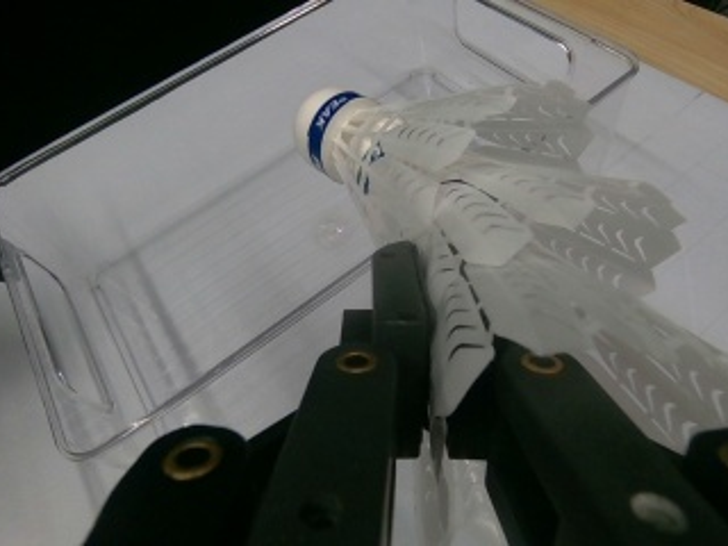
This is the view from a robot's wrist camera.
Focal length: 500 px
<question>Is the spot at pixel (155, 410) farther from the camera than the spot at pixel (387, 196), or is it the other way around?</question>
<answer>The spot at pixel (155, 410).</answer>
<question>Out of the spot at pixel (260, 251) and the spot at pixel (108, 426), which one is the farther away?</question>
<answer>the spot at pixel (260, 251)</answer>
<question>How far would I have to move to get from the spot at pixel (387, 196) to the spot at pixel (260, 251) in a straight line?</question>
<answer>Somewhere around 14 cm.</answer>
<question>Give the depth of the spot at pixel (48, 478) relative to the camera.</question>
<answer>The spot at pixel (48, 478) sits about 24 cm away.</answer>
